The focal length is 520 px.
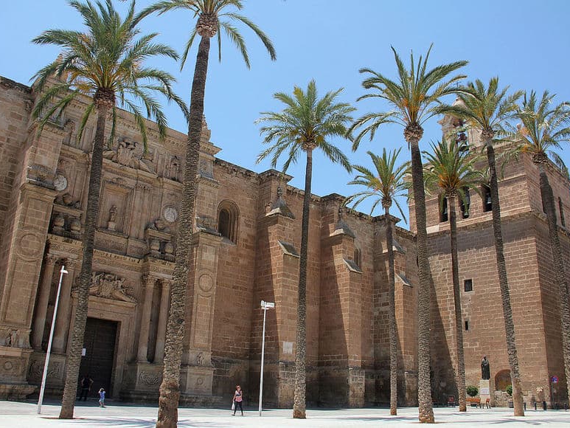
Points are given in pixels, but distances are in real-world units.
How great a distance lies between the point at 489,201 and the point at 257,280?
1662 cm

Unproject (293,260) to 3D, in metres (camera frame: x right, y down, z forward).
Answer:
(0.37, 2.15, 24.03)

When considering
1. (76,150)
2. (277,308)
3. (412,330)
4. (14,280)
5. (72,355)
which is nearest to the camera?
(72,355)

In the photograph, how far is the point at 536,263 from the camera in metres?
28.4

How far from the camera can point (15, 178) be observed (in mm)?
18948

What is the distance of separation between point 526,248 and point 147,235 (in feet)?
67.7

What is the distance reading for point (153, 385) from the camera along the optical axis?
19.7 metres

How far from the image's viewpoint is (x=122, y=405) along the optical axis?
18.2m

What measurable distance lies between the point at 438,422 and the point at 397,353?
43.9ft

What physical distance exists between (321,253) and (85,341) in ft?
43.5

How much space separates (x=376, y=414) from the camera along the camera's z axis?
2049 centimetres

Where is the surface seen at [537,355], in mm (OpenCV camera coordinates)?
(13112, 7321, 27033)

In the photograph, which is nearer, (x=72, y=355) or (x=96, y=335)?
(x=72, y=355)

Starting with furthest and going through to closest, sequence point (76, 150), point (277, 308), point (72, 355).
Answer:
point (277, 308)
point (76, 150)
point (72, 355)

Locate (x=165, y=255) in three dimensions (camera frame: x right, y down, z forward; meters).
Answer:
(-4.83, 1.69, 21.27)

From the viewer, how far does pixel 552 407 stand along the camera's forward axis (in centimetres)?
2589

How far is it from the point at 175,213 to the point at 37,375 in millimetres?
8157

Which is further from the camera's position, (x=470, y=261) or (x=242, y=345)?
(x=470, y=261)

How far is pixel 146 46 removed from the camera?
52.3 feet

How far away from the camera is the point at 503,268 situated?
20.1 m

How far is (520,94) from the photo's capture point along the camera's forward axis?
21819 mm

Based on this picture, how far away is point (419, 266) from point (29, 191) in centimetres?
1302
